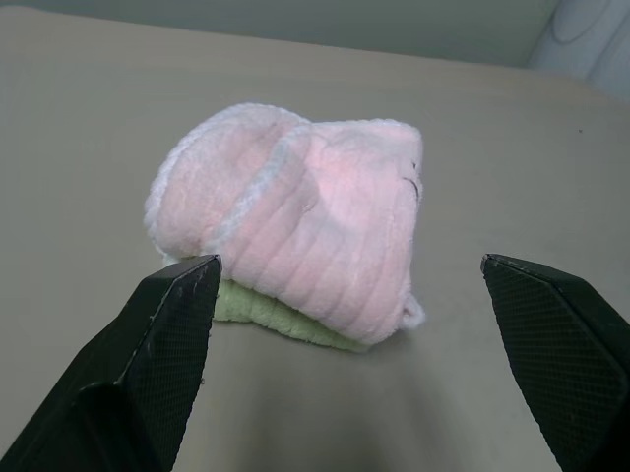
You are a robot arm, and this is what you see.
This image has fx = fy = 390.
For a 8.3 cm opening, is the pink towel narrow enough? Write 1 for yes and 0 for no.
0
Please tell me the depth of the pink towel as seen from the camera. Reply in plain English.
From the lens, the pink towel is about 18.2 cm away.
